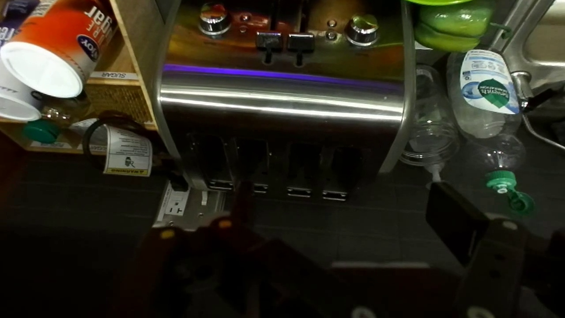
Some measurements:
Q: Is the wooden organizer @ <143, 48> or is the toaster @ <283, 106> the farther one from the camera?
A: The wooden organizer.
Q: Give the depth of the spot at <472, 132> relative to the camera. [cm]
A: 43.6 cm.
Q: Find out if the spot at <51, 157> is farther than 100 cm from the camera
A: Nope.
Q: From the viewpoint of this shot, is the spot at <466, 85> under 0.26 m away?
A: Nope.
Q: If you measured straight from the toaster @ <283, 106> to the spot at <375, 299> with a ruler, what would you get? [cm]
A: 28.3 cm.
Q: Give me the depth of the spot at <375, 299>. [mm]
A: 74 mm.
